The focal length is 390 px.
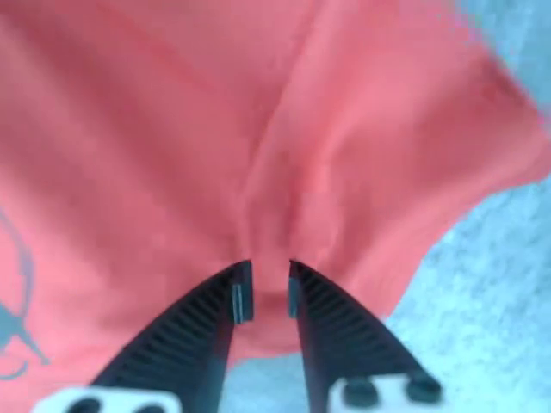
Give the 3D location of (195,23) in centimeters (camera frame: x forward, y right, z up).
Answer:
(10.6, -2.2, 5.0)

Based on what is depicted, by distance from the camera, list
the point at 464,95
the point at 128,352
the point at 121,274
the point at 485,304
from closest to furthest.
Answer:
the point at 128,352 → the point at 464,95 → the point at 121,274 → the point at 485,304

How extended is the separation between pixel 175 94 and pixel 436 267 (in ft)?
0.367

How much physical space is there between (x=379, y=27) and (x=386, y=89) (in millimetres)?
17

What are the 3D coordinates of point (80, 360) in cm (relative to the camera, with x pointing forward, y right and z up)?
(15.0, -7.4, -5.9)

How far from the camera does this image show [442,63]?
112 millimetres

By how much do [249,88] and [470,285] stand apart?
11.4 cm

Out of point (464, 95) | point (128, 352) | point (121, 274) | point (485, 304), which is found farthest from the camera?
point (485, 304)

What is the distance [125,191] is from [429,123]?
96 mm

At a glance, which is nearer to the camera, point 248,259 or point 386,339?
point 386,339

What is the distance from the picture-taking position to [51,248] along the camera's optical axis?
0.128 metres

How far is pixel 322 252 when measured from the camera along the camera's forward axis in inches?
5.31

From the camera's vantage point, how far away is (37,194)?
12.0 cm

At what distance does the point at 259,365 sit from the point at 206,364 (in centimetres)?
9.0

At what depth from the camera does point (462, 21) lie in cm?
10.7

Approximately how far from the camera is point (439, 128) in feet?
0.379

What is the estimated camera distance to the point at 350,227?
5.14 inches

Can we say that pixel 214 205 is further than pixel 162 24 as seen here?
Yes

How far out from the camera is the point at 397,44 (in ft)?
0.360

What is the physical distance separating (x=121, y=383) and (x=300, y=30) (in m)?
0.098

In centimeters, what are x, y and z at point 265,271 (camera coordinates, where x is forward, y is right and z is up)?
(13.9, -0.3, -2.3)

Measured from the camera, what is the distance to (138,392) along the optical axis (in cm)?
7.9
